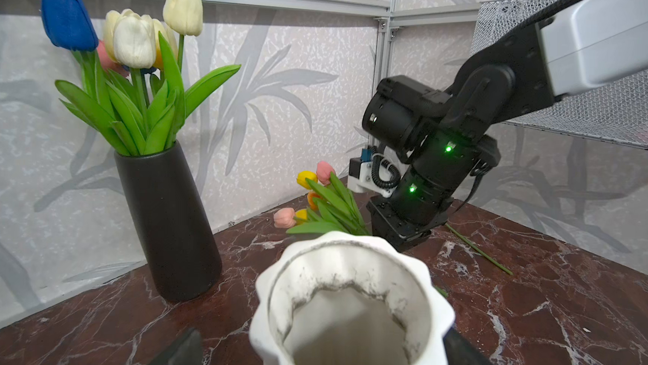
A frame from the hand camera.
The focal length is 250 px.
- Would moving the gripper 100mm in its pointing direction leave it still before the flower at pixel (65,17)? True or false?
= True.
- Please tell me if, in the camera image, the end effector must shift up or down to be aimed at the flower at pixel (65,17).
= up
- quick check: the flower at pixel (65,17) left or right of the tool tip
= left
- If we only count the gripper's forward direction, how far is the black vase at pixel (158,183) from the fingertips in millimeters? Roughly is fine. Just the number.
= 217
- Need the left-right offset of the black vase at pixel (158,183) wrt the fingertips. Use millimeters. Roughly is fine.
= 187 to the left
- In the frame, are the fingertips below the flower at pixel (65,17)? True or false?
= True.
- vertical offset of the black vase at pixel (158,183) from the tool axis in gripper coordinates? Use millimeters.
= 33 down
